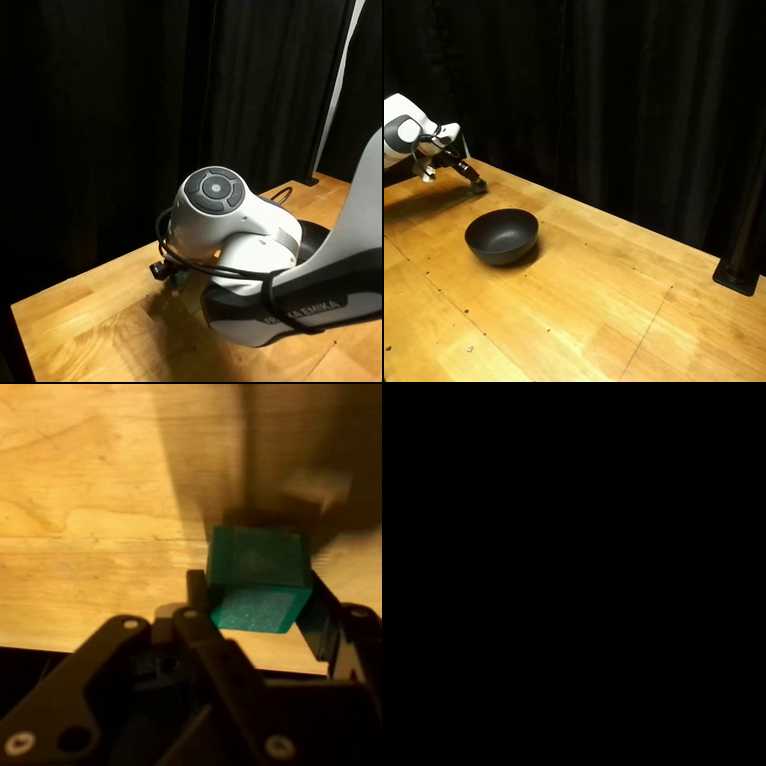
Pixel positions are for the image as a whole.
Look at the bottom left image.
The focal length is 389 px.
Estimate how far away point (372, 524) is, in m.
0.17
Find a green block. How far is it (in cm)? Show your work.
Position in the image: (259, 556)
Edge pixels: (205, 575), (311, 585)
Size in the image = √((311 - 205)² + (585 - 575)²) = 106 px
Physical size ≈ 3.9 cm
Distance = focal length × physical size / size in the image = 389 × 3.9 / 106 = 14.3 cm
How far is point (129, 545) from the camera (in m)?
0.20
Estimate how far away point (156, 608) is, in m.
0.25
